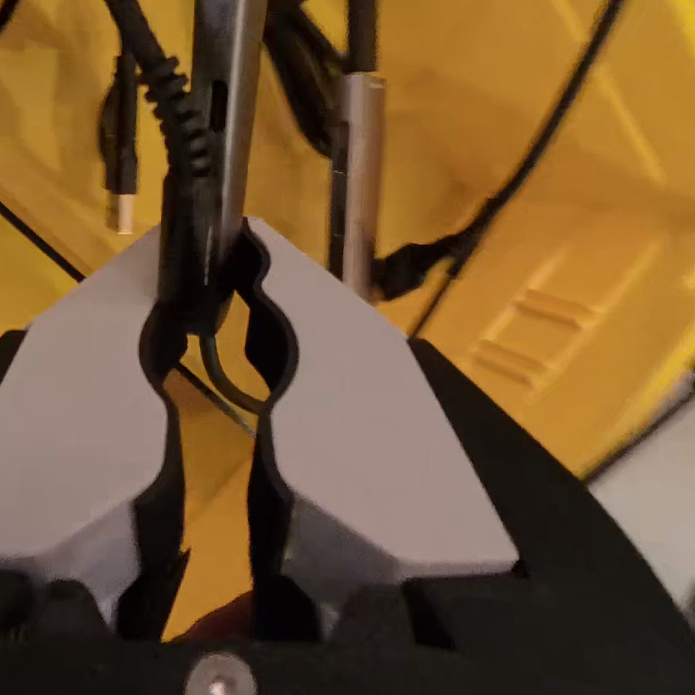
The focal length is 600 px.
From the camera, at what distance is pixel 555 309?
0.688 feet

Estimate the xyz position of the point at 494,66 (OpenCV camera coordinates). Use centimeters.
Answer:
(4.4, -9.2, 19.7)

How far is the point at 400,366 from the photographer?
0.094m

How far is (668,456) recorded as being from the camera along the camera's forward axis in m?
0.378

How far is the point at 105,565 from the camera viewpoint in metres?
0.067

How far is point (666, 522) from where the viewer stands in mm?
392

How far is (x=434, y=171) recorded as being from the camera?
25.1cm

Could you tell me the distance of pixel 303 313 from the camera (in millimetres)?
100

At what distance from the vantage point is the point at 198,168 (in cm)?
9.3

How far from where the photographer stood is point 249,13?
0.286 ft
